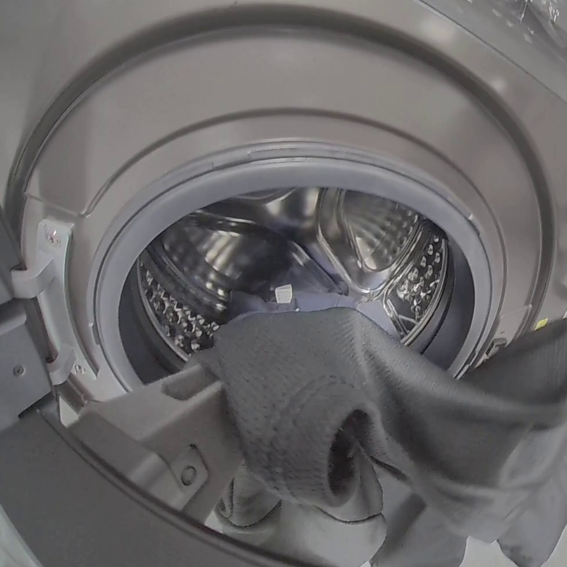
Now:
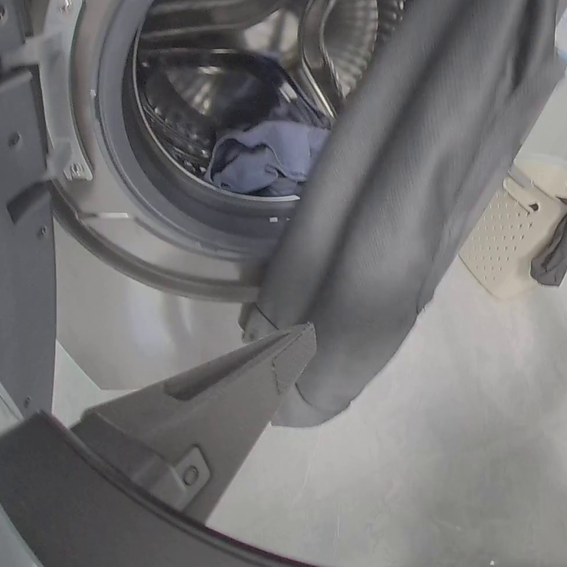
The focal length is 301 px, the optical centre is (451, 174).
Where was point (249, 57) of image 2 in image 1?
[265, 228]
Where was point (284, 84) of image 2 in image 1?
[298, 251]
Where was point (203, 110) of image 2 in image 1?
[221, 266]
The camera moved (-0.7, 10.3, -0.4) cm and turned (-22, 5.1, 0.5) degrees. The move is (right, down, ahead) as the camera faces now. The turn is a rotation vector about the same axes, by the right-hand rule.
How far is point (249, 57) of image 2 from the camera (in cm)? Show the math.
Same point in image 1: (265, 228)
Lens distortion: too large to triangulate
Depth by eye: about 39.5 cm
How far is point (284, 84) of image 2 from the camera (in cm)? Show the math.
Same point in image 1: (298, 251)
Lens distortion: too large to triangulate
Depth by eye: about 46.3 cm
